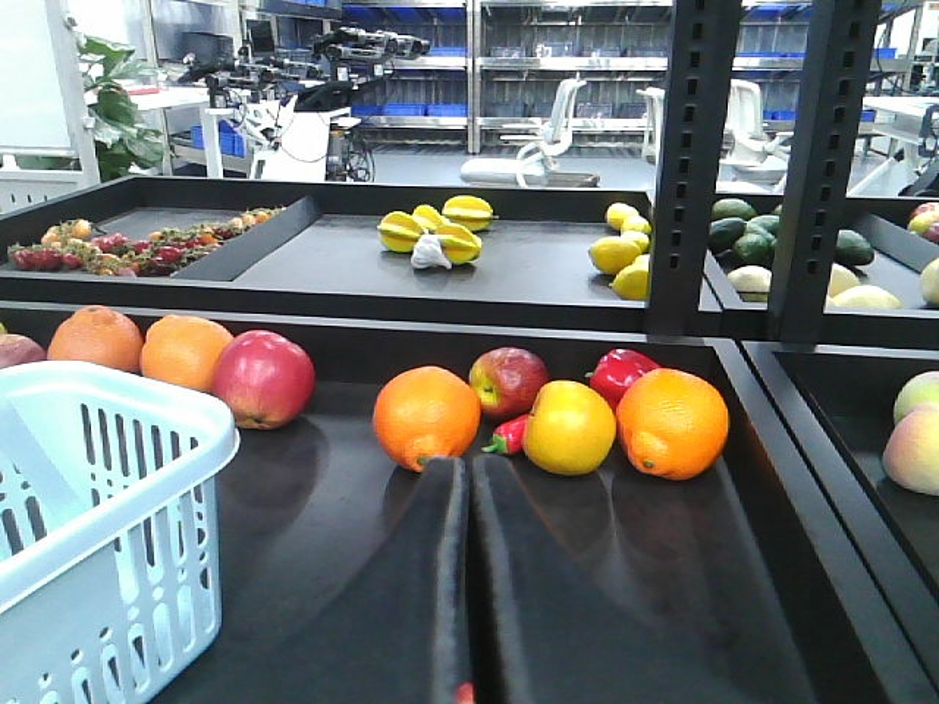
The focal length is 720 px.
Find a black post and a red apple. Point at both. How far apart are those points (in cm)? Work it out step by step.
Black post: pixel (706, 25), depth ≈ 66.6 cm
Red apple: pixel (266, 377), depth ≈ 67.2 cm
Gap across the image ≈ 51.6 cm
Depth gap = 67.2 - 66.6 = 0.6 cm
Total distance = √(gap across the image² + depth gap²) = √(51.6² + 0.6²) = 51.6 cm
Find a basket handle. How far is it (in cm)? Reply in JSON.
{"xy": [56, 497], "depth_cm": 50.2}
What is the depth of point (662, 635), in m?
0.465
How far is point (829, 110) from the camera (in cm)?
67.9
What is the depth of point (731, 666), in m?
0.442
